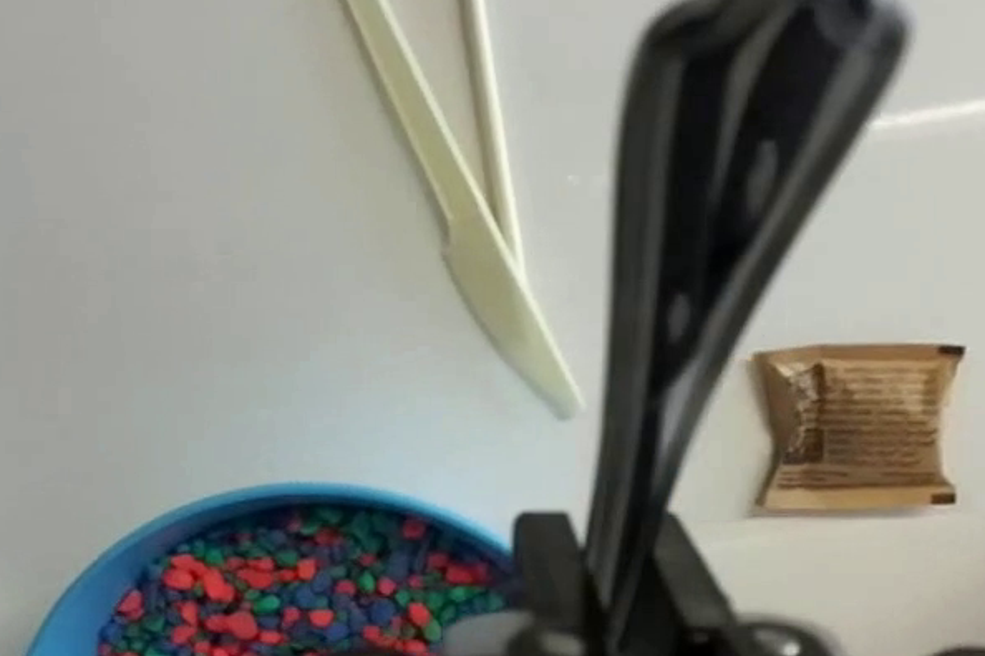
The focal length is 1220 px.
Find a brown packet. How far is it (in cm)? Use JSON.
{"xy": [861, 429], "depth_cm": 35.6}
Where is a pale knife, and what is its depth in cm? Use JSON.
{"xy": [446, 176], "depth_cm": 34.4}
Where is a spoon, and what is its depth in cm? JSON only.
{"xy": [712, 217], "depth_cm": 12.7}
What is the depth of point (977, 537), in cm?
37.0
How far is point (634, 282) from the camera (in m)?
0.14
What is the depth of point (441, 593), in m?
0.34
